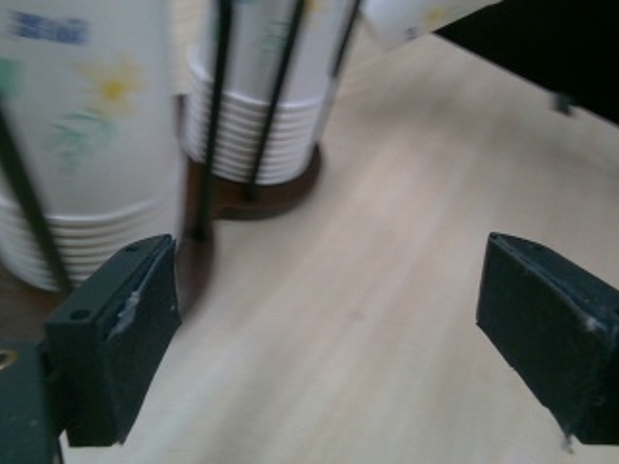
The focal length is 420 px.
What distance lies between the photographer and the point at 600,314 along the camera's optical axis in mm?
67

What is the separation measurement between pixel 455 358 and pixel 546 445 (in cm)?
5.1

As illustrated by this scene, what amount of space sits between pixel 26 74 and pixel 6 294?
96mm

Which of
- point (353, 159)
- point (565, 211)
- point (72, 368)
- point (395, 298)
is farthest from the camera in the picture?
point (565, 211)

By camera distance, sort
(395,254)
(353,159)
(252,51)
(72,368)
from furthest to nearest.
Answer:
(353,159), (395,254), (252,51), (72,368)

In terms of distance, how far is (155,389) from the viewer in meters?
0.158

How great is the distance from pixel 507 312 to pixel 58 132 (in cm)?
11.9

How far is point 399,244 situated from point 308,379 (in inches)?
4.08

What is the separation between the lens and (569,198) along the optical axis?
33.7 cm

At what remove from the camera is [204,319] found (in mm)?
182

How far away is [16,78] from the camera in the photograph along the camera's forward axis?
0.098m

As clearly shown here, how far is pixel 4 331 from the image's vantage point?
0.145 meters

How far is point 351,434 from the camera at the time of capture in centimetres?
16.9

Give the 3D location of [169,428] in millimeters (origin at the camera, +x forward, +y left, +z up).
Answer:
(151, 52, -72)

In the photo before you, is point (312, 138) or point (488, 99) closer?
point (312, 138)

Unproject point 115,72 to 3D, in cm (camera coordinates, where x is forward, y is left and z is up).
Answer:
(10.6, 5.0, 4.1)

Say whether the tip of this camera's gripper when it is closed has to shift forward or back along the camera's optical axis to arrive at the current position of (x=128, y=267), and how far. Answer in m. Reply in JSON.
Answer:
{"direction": "back", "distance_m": 0.034}

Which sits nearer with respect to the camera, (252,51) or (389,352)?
(252,51)

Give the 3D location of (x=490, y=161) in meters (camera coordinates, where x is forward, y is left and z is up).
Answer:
(0.340, -0.143, 0.056)

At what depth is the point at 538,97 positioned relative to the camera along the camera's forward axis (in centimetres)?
45.1

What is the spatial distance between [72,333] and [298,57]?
15.2 cm

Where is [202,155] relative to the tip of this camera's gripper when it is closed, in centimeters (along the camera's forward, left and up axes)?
(4.8, 4.6, 3.7)

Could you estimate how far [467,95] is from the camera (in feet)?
1.334

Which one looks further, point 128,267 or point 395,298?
point 395,298

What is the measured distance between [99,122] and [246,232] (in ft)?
0.377

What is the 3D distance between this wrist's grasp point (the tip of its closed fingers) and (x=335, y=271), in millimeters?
109

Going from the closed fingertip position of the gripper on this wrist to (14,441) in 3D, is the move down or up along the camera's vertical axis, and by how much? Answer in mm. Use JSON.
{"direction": "down", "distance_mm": 17}
